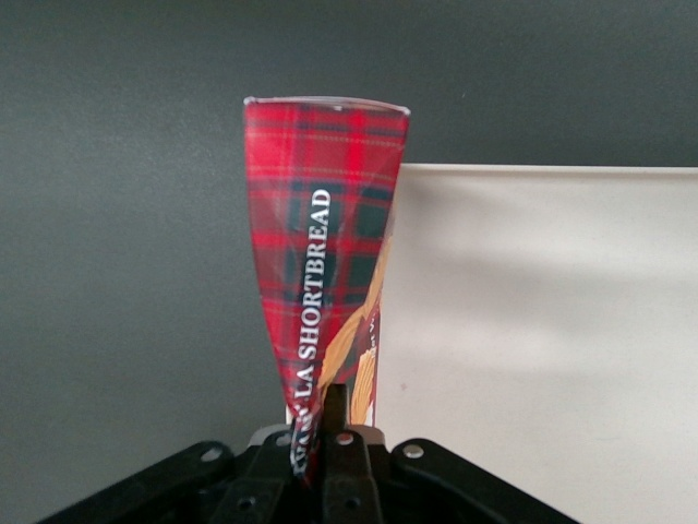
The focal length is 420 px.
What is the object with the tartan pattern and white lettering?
It is a package of vanilla shortbread.
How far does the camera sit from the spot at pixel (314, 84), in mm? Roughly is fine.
about 231 mm
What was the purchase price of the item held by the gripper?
The photo cannot show that.
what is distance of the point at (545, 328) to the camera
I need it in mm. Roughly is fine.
about 243 mm
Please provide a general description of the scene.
A black gripper at the bottom of the view holds a red tartan package labelled as shortbread. Behind it are a plain dark grey surface on the left and along the top, and a large off-white surface on the right.
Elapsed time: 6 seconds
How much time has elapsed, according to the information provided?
6 seconds
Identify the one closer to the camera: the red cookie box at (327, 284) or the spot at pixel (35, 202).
the red cookie box at (327, 284)
